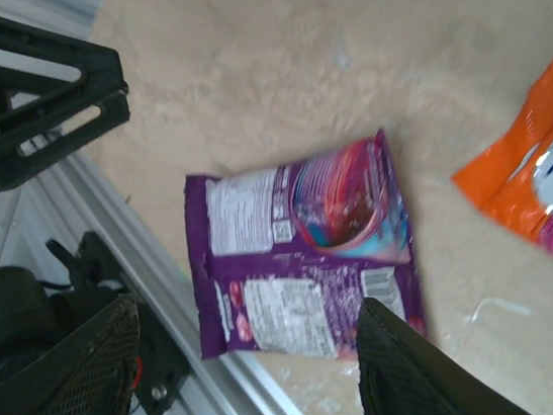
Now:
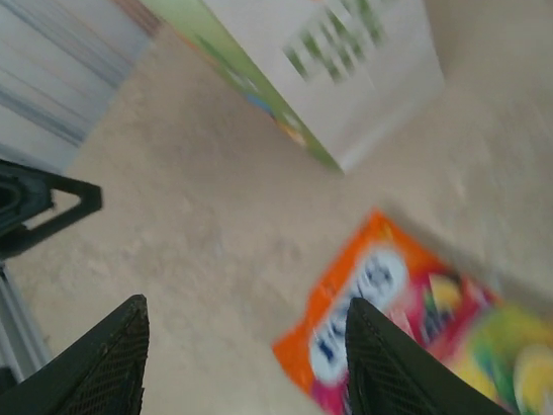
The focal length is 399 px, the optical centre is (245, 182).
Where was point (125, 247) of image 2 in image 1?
[201, 79]
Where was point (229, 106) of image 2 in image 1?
out of view
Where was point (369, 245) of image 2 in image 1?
out of view
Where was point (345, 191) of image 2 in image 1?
out of view
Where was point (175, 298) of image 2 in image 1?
[284, 132]
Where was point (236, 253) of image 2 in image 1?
[372, 57]
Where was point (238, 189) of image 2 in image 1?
out of view
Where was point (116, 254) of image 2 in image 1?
[191, 90]
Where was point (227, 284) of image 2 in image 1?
[364, 103]
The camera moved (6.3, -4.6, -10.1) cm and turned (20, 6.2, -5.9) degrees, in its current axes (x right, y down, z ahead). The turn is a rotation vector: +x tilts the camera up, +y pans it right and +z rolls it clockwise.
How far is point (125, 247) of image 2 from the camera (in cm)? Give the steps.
In image 1: (201, 79)
Lens distortion: small
Without the rotation = (201, 79) rotated by (-20, -6.2, 5.9) degrees = (162, 214)
Shift in x = 162 - 125 = 37 px
Pixels from centre = 162 - 245 = -83 px
Depth = (focal length × move right - pixels from centre × move ahead) / shift = (399 × 6.3 - (-83) × (-10.1)) / 37 = (2513.7 - 838.3) / 37 = 1675.4 / 37 = 45.3 cm
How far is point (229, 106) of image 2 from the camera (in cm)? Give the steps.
In image 1: out of view, so can't triangulate
Depth by eye ≈ 44.9 cm
